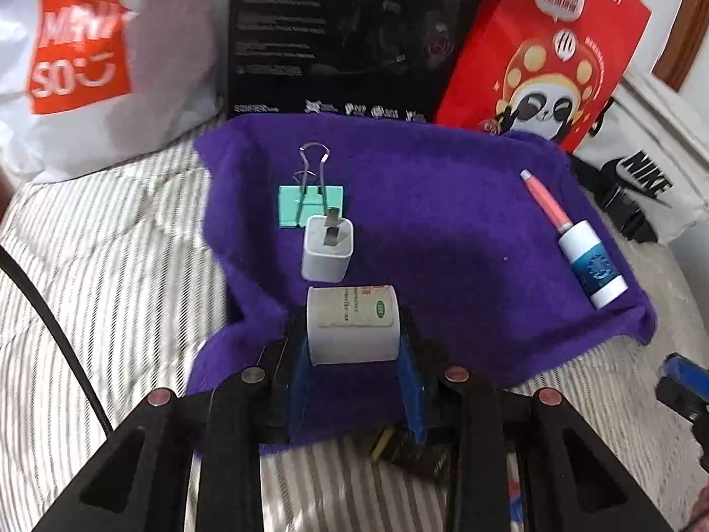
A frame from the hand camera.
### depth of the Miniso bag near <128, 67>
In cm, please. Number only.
13.6

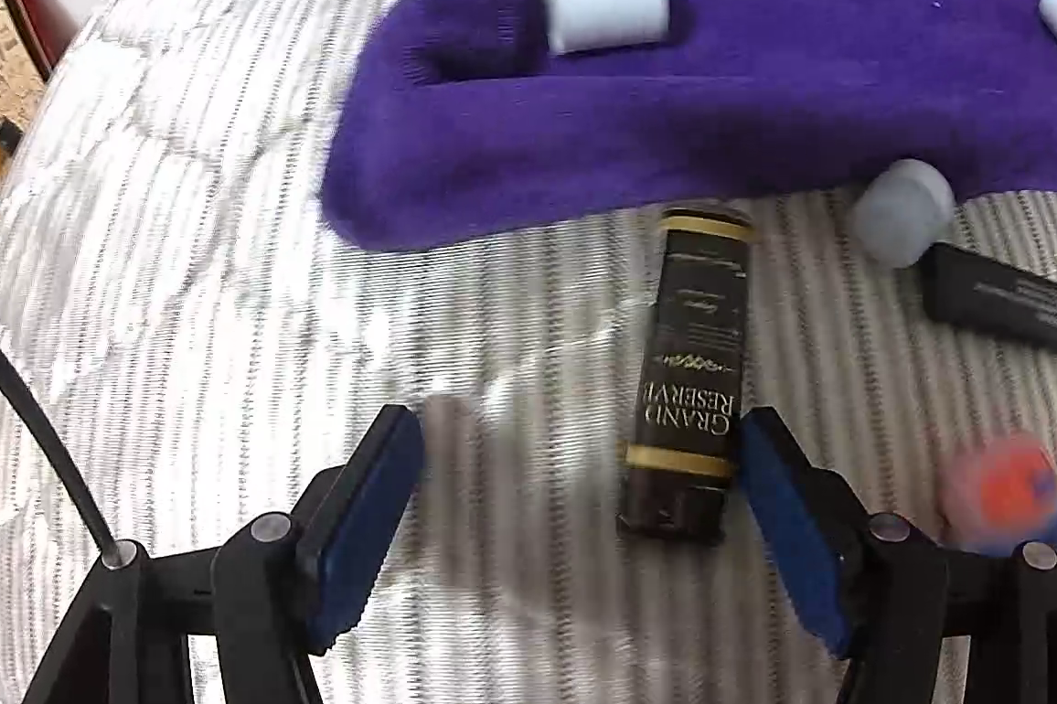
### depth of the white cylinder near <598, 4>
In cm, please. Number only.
14.4

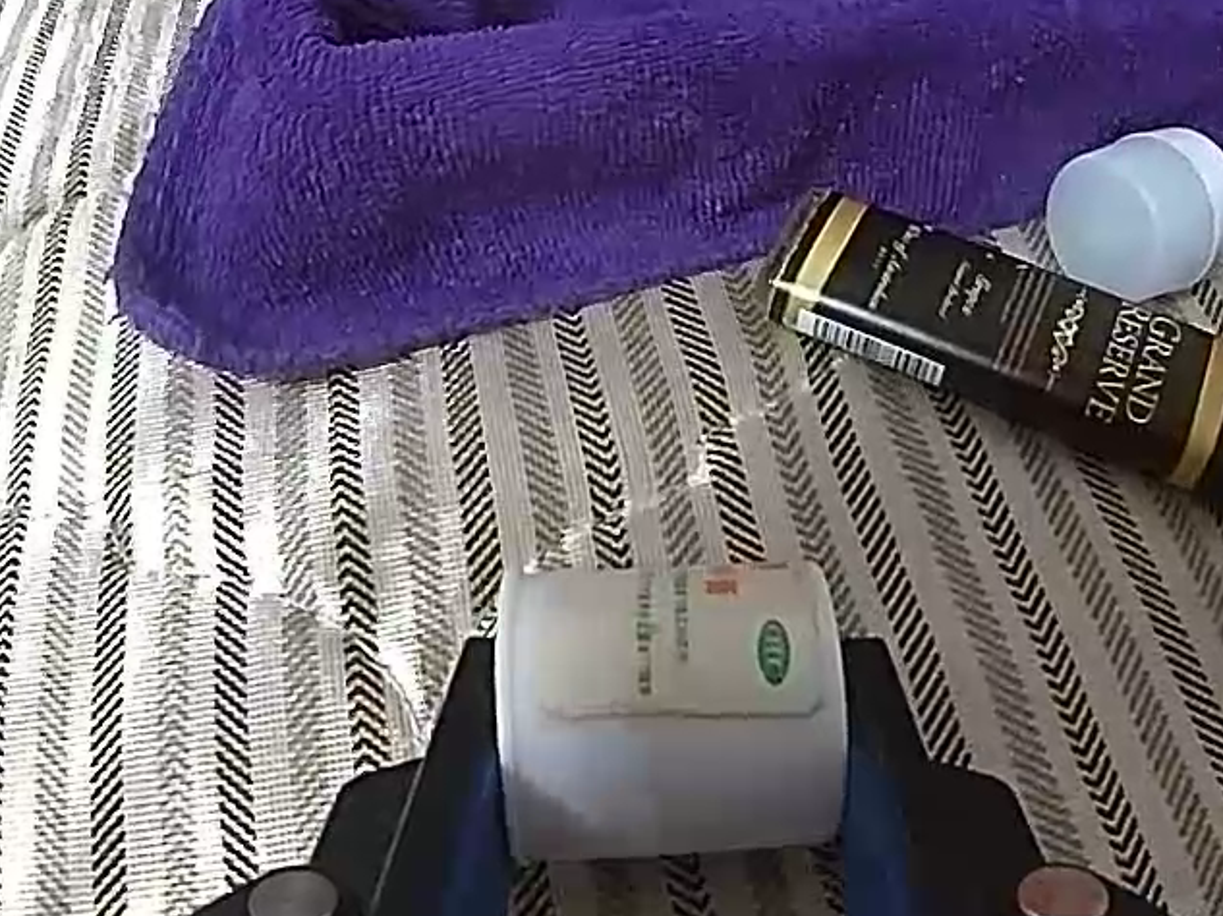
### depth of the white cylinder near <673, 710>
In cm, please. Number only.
9.9

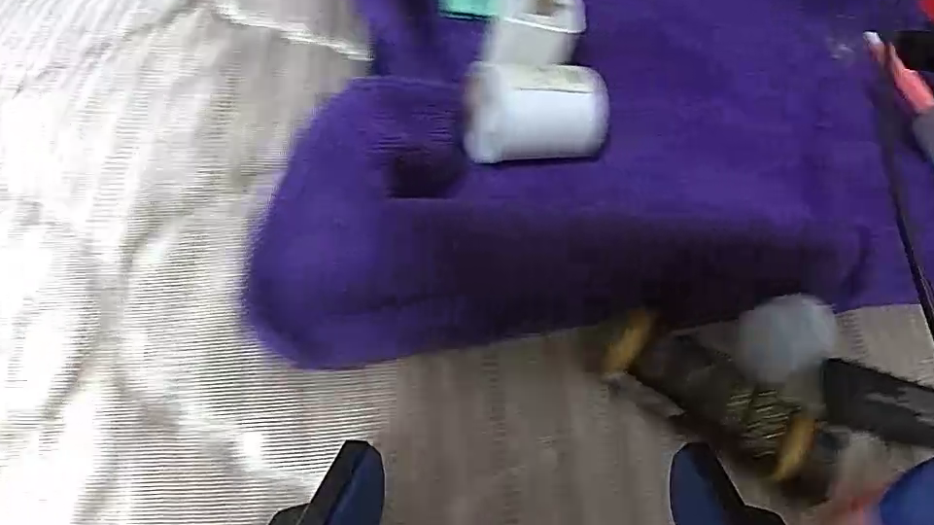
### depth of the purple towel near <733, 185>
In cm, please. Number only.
20.0

